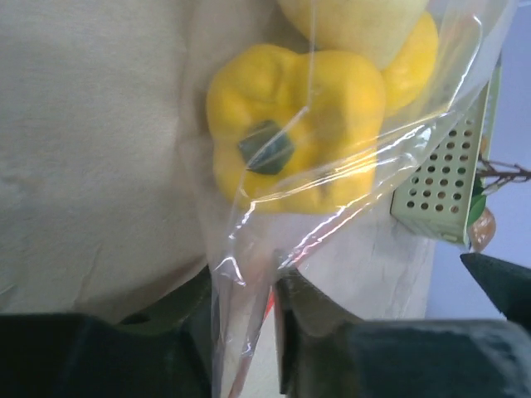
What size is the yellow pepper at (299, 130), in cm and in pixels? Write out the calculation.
True size ≈ 6.3 cm
Edges: (209, 123), (376, 137)
Size in pixels = √((376 - 209)² + (137 - 123)²) = 168 px
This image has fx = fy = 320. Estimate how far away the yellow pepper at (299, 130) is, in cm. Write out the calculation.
Depth = focal length × true size / size in pixels = 320 × 6.3 / 168 = 12.0 cm
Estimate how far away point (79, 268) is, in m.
0.107
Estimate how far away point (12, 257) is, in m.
0.092
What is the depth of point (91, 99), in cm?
10.4
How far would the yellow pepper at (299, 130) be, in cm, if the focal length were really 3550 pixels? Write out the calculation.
Depth = focal length × true size / size in pixels = 3550 × 6.3 / 168 = 133.1 cm
